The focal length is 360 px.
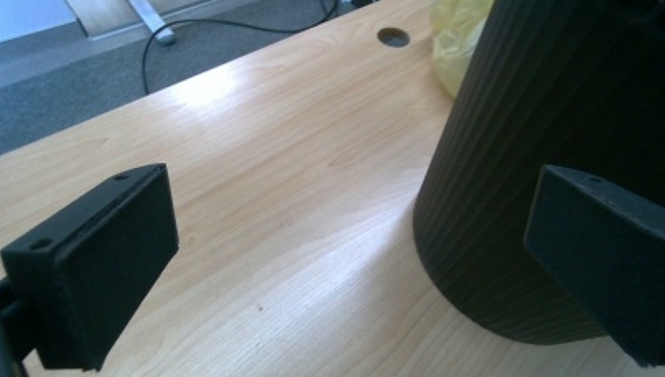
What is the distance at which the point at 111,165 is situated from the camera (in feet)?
1.209

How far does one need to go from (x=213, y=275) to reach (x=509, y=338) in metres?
0.257

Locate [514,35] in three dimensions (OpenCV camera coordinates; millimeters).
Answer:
(84, -71, 164)

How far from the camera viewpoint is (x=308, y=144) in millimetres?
401

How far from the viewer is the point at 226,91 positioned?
438 mm

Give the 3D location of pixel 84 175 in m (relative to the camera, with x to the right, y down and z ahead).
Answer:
(-0.252, -0.013, 0.359)

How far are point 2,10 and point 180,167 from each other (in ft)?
5.259

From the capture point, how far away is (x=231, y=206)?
1.152 ft

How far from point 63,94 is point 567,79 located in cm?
158.0

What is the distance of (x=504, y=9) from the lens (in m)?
0.171

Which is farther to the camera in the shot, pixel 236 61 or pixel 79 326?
pixel 236 61

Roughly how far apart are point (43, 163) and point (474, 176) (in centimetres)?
41.1

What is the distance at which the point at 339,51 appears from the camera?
49.7 cm

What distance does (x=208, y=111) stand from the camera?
16.50 inches

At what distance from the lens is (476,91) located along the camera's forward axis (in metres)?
0.207

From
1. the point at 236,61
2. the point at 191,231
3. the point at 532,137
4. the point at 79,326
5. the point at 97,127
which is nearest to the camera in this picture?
the point at 79,326

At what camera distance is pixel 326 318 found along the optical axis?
300 mm

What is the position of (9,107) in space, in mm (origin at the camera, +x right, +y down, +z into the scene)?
(-1121, -280, 1220)

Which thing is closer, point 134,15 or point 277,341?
point 277,341

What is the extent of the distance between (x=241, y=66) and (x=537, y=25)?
389 millimetres

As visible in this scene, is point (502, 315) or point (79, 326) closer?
point (79, 326)

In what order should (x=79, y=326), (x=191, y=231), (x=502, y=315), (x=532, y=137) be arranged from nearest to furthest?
1. (x=79, y=326)
2. (x=532, y=137)
3. (x=502, y=315)
4. (x=191, y=231)

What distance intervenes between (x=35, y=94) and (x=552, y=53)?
5.346 feet
